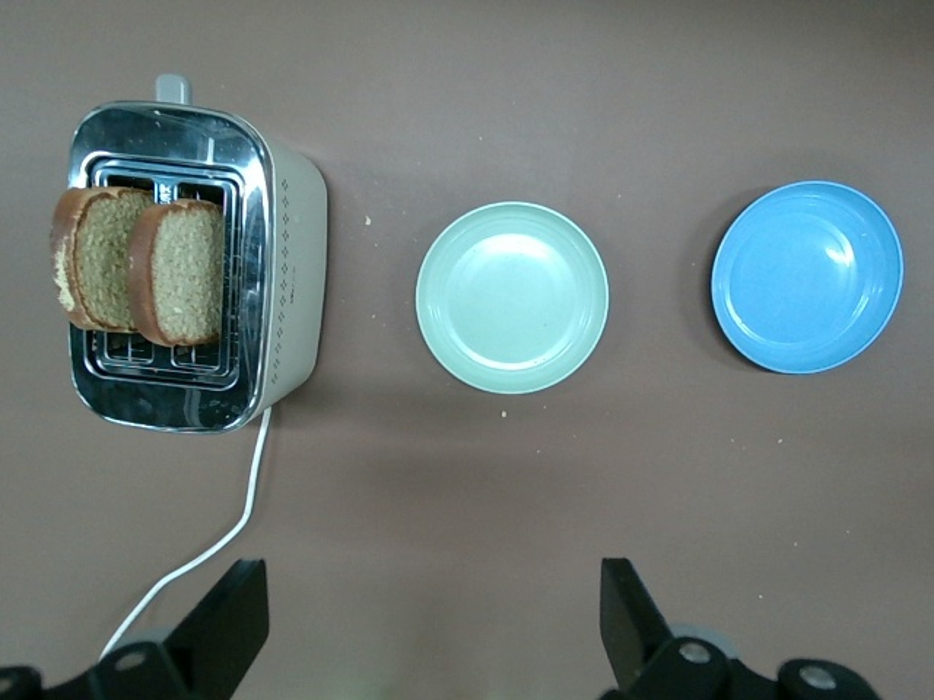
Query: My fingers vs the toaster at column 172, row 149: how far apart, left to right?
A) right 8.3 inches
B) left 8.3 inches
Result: B
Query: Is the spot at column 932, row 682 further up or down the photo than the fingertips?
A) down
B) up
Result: A
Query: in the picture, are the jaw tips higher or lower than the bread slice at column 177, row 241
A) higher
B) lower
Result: B
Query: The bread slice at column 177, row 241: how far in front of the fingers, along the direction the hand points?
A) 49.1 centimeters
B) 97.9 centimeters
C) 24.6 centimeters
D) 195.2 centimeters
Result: C
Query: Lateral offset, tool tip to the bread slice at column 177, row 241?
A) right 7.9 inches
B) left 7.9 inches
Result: B
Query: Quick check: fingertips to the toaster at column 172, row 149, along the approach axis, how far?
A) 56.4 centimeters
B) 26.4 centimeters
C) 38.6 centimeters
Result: B
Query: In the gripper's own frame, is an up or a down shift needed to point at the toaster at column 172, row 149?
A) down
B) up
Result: B
